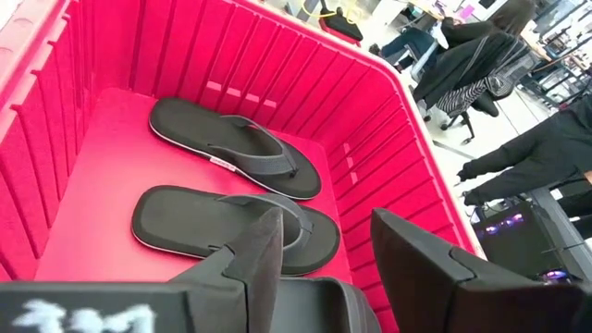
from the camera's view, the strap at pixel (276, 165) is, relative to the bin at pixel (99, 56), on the right.
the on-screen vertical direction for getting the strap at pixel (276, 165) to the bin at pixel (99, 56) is up
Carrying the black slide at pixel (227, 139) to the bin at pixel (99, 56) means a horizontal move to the left in the frame.
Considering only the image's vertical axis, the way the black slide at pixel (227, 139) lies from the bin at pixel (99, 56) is down.
